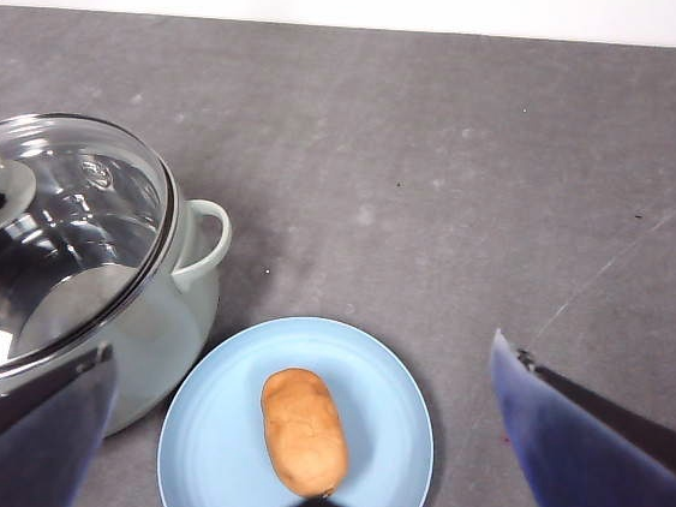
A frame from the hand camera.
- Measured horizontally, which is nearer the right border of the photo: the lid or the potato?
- The potato.
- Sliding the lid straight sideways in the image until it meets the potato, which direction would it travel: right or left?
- Right.
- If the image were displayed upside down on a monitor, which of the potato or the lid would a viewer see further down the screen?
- The lid.
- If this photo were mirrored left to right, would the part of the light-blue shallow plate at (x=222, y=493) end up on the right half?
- Yes.
